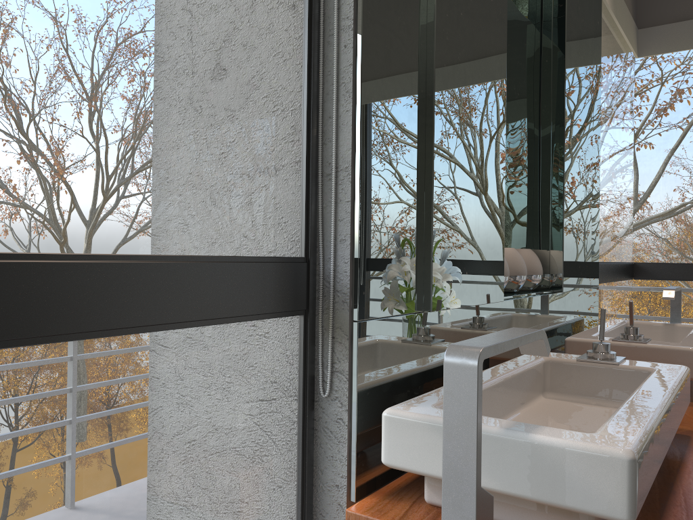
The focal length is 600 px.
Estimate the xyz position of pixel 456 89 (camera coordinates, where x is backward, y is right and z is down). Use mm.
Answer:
(-1213, 222, -333)

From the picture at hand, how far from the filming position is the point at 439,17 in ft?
3.76

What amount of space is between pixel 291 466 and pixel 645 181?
388cm

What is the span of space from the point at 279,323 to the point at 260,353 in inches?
12.6

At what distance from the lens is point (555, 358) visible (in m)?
1.40

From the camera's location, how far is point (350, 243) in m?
0.95

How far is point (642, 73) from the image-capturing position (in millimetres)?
5598

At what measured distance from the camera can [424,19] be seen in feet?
3.72

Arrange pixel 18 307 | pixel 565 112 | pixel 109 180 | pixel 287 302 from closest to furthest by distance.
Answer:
pixel 18 307 < pixel 287 302 < pixel 565 112 < pixel 109 180

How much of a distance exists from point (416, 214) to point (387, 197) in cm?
11

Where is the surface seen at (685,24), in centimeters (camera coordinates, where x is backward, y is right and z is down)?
(-310, 175, -119)

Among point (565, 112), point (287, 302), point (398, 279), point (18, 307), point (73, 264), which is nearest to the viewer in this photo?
point (18, 307)

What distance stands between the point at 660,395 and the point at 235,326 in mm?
4330

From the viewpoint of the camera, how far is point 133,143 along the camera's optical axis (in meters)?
18.9

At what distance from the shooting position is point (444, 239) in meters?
1.17

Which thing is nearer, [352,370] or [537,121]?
[352,370]

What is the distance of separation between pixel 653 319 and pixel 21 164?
6777 millimetres

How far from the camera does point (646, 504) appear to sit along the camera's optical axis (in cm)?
93

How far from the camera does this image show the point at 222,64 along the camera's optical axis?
16.9 feet

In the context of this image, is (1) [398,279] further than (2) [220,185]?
No

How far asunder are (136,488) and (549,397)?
4859mm

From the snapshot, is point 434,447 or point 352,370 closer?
point 434,447

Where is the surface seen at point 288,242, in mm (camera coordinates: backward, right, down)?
(-5096, -491, -101)
